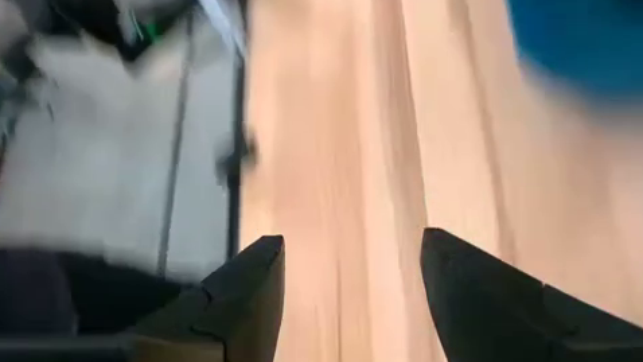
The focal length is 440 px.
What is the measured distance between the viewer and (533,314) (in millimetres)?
65

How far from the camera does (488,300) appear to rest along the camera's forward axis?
0.242ft

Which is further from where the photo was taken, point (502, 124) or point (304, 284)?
point (304, 284)

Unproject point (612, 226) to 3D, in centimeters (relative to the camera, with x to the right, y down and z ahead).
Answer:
(13.6, 2.1, 20.6)

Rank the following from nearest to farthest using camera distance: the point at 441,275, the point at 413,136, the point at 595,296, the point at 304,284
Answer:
the point at 441,275 < the point at 595,296 < the point at 413,136 < the point at 304,284

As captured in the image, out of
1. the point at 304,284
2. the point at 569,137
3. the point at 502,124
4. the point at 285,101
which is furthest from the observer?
the point at 285,101

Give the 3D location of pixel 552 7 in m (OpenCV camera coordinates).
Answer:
(0.121, -0.091, 0.228)

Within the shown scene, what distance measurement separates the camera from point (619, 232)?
0.203 m

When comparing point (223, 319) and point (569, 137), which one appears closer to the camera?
point (223, 319)

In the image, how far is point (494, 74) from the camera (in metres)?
0.270

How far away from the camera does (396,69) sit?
0.328 meters

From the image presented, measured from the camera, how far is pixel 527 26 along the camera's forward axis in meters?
0.203

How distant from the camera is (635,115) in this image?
212mm

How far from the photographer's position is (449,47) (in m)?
0.298

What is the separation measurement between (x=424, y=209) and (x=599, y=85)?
124 millimetres

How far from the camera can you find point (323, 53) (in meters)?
0.395

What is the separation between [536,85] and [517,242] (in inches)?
3.59

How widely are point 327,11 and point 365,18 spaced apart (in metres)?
0.055

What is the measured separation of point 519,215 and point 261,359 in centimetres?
19.6

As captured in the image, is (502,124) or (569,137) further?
(502,124)

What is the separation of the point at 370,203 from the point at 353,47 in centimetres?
14.3

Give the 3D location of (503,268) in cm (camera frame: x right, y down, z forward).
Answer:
(3.4, 1.6, 8.2)

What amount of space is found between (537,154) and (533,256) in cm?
5.6
